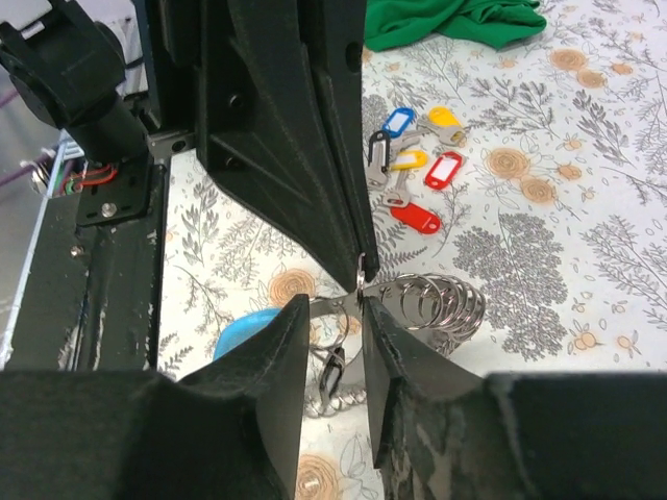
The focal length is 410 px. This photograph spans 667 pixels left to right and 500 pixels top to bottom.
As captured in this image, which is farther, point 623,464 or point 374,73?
point 374,73

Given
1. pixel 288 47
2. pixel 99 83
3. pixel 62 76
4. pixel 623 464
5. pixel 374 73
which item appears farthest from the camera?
pixel 374 73

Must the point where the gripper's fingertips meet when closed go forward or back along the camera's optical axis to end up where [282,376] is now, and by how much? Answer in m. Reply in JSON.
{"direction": "back", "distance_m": 0.073}

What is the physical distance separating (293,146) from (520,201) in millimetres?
294

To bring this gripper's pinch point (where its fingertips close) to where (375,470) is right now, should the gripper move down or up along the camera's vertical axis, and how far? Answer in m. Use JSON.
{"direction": "down", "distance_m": 0.028}

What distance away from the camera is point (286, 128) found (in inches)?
4.97

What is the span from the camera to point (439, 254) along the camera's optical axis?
34.4 cm

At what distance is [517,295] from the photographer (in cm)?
31.8

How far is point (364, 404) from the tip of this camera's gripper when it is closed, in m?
0.16

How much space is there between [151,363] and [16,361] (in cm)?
11.4

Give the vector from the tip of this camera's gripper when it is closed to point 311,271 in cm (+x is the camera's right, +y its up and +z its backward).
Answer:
(-2.2, 0.4, -19.9)

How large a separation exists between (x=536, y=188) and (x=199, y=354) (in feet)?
1.07

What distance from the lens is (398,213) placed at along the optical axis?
36.9cm

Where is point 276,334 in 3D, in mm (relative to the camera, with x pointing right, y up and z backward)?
(-15, -20, -103)

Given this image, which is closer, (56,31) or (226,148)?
(226,148)

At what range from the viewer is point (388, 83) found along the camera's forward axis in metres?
0.47

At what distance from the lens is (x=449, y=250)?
34.5cm

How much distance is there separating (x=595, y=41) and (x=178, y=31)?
52.9cm

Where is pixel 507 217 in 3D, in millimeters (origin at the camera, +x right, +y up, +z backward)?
(149, 33, -356)

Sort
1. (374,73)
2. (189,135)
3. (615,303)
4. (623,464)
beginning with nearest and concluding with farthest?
(623,464) → (189,135) → (615,303) → (374,73)

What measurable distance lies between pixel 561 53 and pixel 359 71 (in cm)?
44.8

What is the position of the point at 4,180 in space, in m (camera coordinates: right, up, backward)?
(-0.358, 0.080, -0.434)

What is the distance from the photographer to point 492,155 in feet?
1.30

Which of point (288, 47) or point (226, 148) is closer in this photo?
point (288, 47)

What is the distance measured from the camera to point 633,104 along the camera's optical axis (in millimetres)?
412

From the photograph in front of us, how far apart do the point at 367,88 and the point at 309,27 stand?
14.46 inches

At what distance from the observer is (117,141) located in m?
0.41
